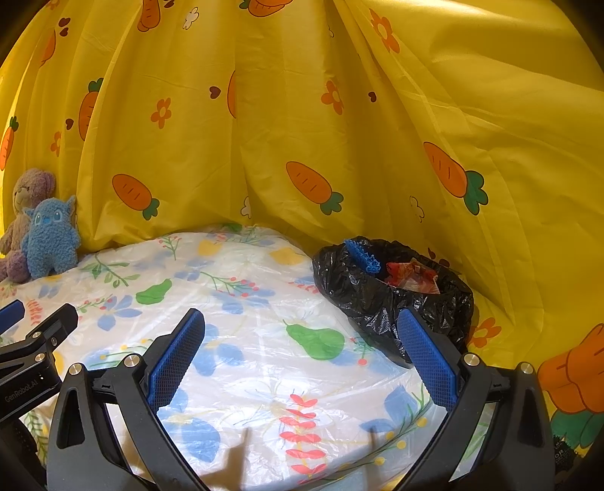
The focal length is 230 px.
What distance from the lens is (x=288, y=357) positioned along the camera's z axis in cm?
25.9

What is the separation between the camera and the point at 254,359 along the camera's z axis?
0.249 meters

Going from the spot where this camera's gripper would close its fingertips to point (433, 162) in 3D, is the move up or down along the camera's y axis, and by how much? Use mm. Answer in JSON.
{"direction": "up", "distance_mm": 180}

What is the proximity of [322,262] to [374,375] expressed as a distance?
0.798 ft

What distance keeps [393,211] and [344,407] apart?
0.503m

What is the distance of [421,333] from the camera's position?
84mm

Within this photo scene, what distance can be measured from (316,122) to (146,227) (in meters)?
0.522

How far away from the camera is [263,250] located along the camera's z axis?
532 millimetres

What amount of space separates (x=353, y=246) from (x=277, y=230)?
339mm

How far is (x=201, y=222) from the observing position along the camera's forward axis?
0.587m

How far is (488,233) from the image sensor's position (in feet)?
0.815

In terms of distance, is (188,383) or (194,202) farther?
(194,202)

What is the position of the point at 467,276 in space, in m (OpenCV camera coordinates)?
(0.348, 0.060, 0.393)

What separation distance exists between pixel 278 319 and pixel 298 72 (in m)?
0.526

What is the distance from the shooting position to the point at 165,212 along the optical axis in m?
0.543

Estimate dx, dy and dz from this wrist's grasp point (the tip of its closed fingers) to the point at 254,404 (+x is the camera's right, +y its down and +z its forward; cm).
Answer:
(-4.6, 11.8, 6.0)

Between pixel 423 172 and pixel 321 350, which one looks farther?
pixel 423 172

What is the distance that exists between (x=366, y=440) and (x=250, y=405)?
117 mm

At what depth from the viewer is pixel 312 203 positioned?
0.582m

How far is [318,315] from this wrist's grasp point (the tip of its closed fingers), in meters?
0.222

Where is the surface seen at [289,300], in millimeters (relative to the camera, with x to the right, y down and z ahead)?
(-17, 87, 375)

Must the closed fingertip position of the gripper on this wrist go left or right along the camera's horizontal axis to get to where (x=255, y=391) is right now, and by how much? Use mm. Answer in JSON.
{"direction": "left", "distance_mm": 47}

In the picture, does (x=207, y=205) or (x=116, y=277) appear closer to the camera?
(x=116, y=277)

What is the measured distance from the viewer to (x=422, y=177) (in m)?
0.425

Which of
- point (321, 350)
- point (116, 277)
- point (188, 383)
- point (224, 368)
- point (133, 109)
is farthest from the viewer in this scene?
point (133, 109)

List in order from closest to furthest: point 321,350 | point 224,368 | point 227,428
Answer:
point 227,428, point 224,368, point 321,350

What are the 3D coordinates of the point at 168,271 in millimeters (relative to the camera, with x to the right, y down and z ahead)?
(-273, 51, 430)
